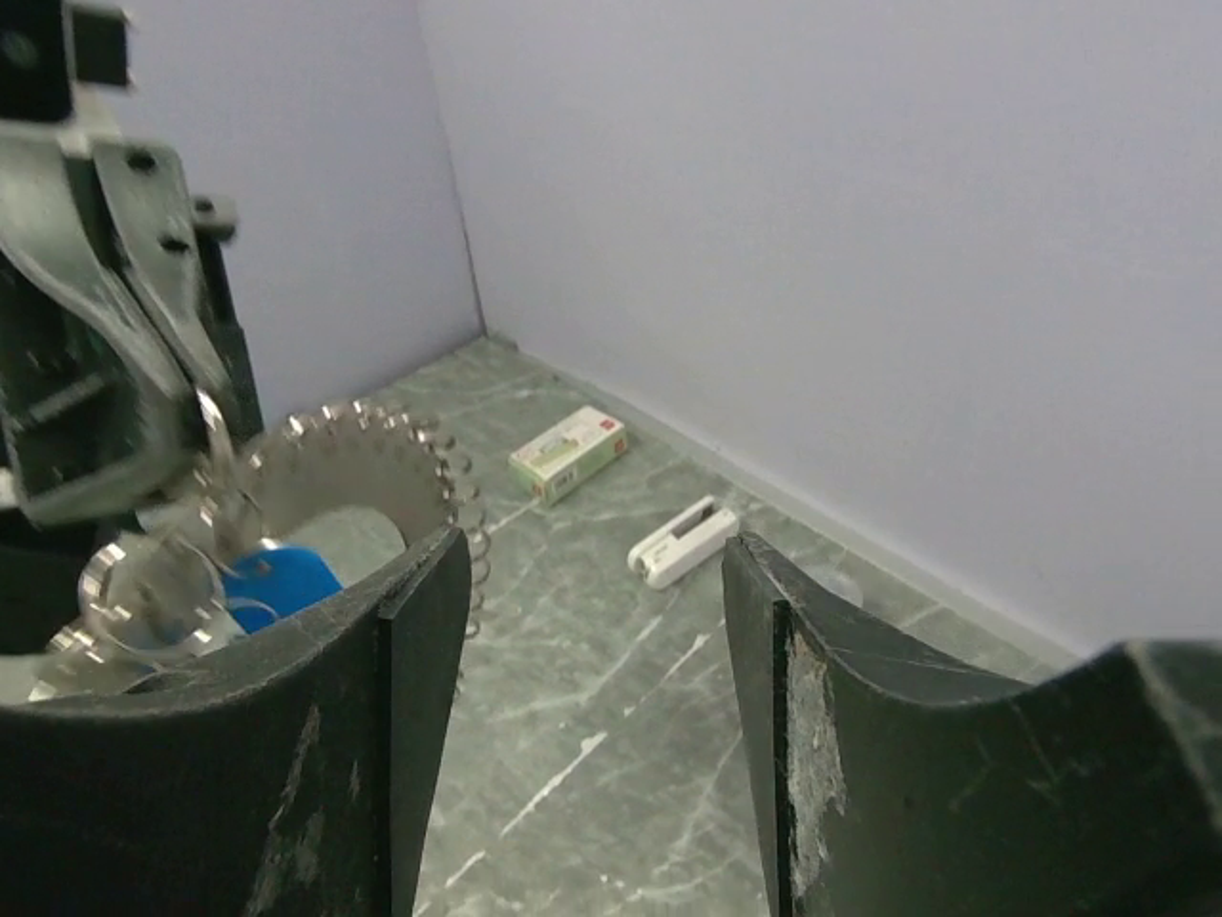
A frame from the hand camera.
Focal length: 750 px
If the image centre were the origin and the x-axis pointed right, would the oval blue key at 281,581's x value be positive or negative? negative
Turn the photo upside down with a half-turn. Is the white stapler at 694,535 then to the right or left of the oval blue key at 281,581? left
If the white stapler were put where the oval blue key at 281,581 is and the oval blue key at 281,581 where the white stapler is, would the oval blue key at 281,581 be moving toward the camera? no
Rebuilding this photo as paper cutout layers, should the oval blue key at 281,581 be placed in front of the white stapler? yes
